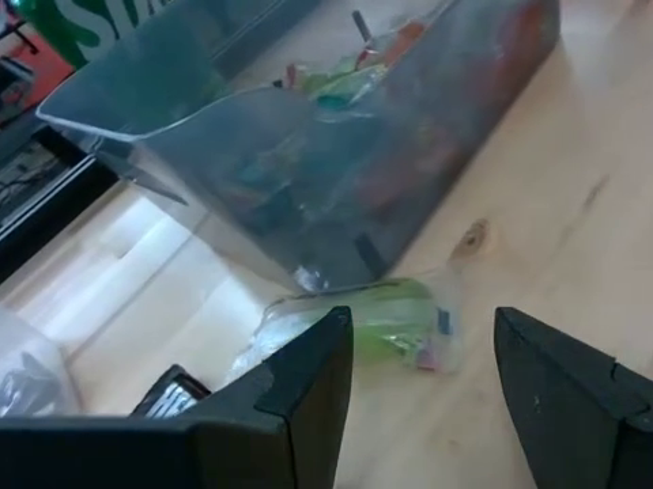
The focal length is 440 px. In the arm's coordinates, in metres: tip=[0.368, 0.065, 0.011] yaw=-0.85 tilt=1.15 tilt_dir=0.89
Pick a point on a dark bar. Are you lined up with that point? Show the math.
Dark bar: pixel (169, 391)
Where the gripper would land, going straight down: (446, 364)
Error right in the image ≈ -0.094 m
Error up in the image ≈ 0.005 m (measured in the arm's xy plane; from this camera angle, the point appears below the landing spot)
Image right, in the arm's axes = (cos(yaw), sin(yaw)) = (cos(-0.85), sin(-0.85)) = (0.660, -0.751)
Image up, in the arm's axes = (-sin(yaw), cos(yaw)) = (0.751, 0.660)
Move = error right × image right + error up × image up = -0.094 × (0.660, -0.751) + 0.005 × (0.751, 0.660) = (-0.058, 0.074) m
Target = tip + move = (0.368, 0.065) + (-0.058, 0.074) = (0.310, 0.139) m
Length of the move = √((-0.058)² + 0.074²) = 0.094 m
Lined up (within 0.02 m)? 0.094 ≥ 0.02, so no
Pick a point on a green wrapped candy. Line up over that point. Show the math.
Green wrapped candy: pixel (369, 326)
Where the gripper would land, going straight down: (446, 364)
Error right in the image ≈ -0.021 m
Error up in the image ≈ 0.013 m
Image right, in the arm's axes = (cos(yaw), sin(yaw)) = (cos(-0.85), sin(-0.85)) = (0.660, -0.751)
Image up, in the arm's axes = (-sin(yaw), cos(yaw)) = (0.751, 0.660)
Move = error right × image right + error up × image up = -0.021 × (0.660, -0.751) + 0.013 × (0.751, 0.660) = (-0.004, 0.024) m
Target = tip + move = (0.368, 0.065) + (-0.004, 0.024) = (0.364, 0.089) m
Length of the move = √((-0.004)² + 0.024²) = 0.024 m
Lined up before the move (within 0.02 m)? 0.024 ≥ 0.02, so no
